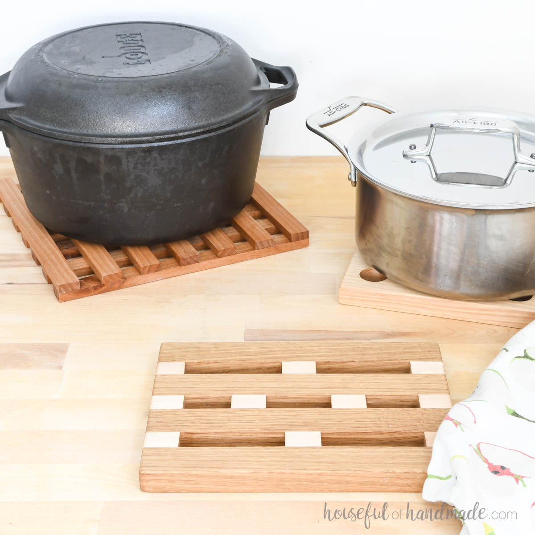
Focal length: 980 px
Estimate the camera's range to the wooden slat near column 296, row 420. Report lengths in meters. Around 0.745 m.
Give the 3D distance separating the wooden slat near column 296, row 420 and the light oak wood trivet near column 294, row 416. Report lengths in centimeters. Around 0.5 cm.
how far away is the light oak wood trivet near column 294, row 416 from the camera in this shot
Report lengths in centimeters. Around 74.8 cm.
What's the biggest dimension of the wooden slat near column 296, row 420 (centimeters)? Around 22.4 cm.
